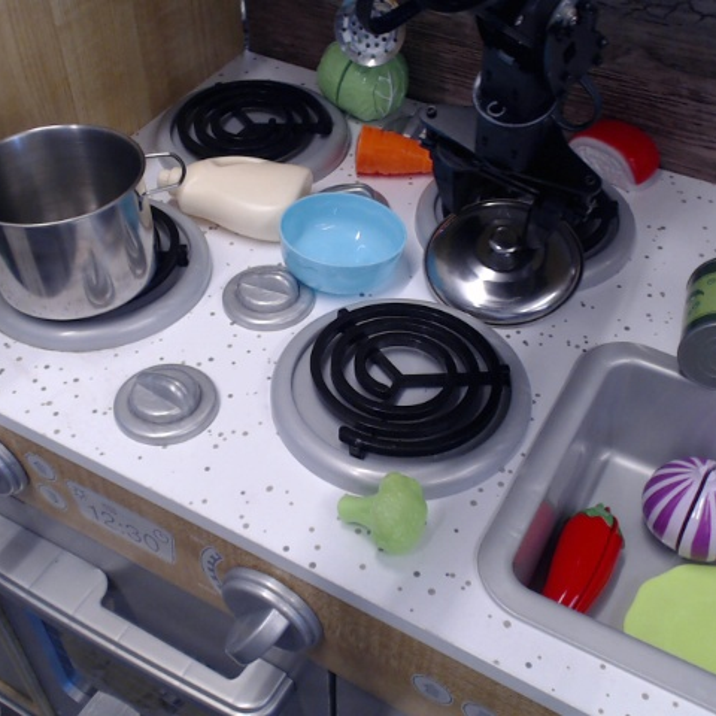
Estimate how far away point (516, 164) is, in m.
0.46
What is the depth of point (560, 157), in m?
0.47
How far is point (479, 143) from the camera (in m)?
0.46
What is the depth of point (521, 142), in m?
0.44
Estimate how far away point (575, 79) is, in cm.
41.2
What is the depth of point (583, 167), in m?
0.46
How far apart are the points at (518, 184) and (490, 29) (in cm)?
9.8
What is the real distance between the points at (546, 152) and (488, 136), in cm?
3.5
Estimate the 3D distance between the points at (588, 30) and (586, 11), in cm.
1.6
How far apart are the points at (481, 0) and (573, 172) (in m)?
0.18
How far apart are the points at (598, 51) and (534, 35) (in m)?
0.07
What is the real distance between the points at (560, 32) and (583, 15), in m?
0.02
